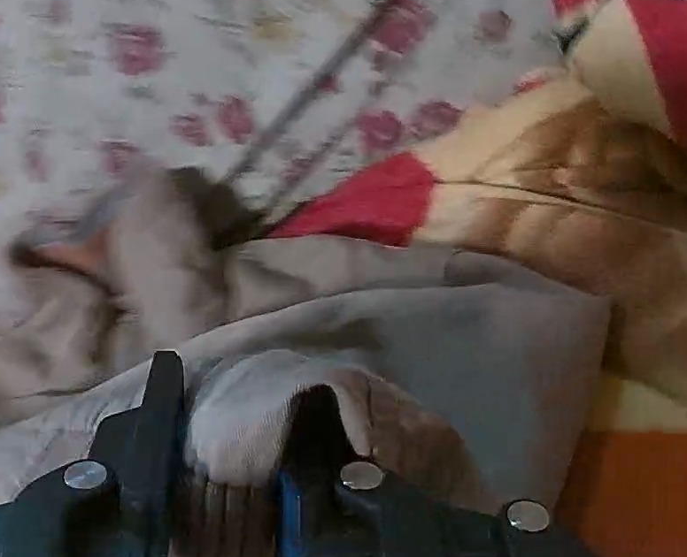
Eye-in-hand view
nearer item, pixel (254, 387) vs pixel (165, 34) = pixel (254, 387)
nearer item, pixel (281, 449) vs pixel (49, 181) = pixel (281, 449)
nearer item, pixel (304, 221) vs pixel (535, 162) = pixel (535, 162)
